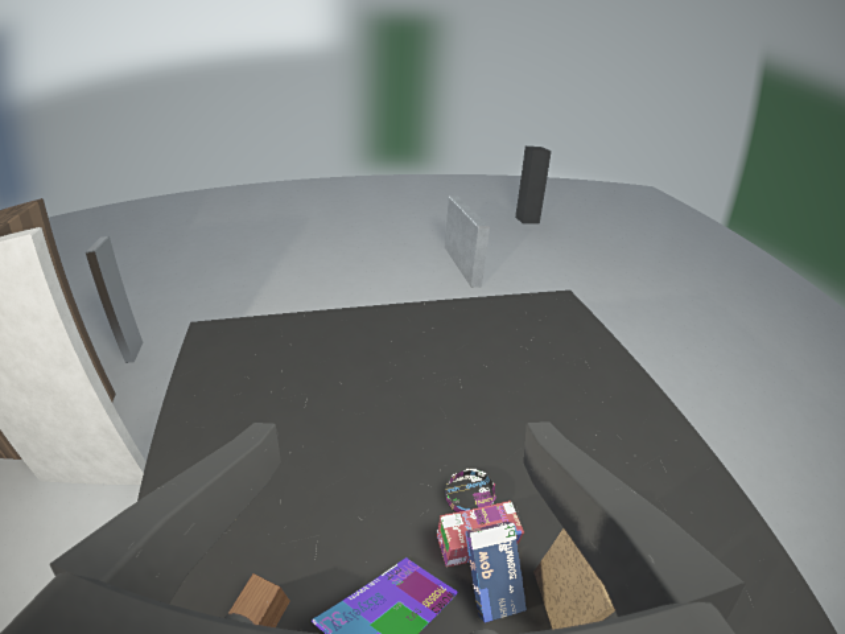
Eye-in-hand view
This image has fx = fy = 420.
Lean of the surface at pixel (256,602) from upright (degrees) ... 90
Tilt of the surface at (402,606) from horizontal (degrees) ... 33
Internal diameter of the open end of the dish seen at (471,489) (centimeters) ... 5.4
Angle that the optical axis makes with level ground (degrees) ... 34
